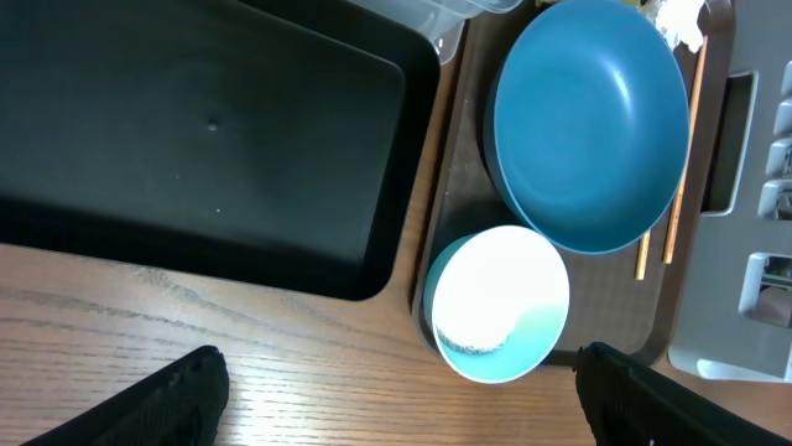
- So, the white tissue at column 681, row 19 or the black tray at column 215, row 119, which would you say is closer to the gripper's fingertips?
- the black tray
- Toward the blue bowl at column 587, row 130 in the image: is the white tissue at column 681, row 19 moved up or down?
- down
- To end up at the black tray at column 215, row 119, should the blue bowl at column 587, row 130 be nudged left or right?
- left
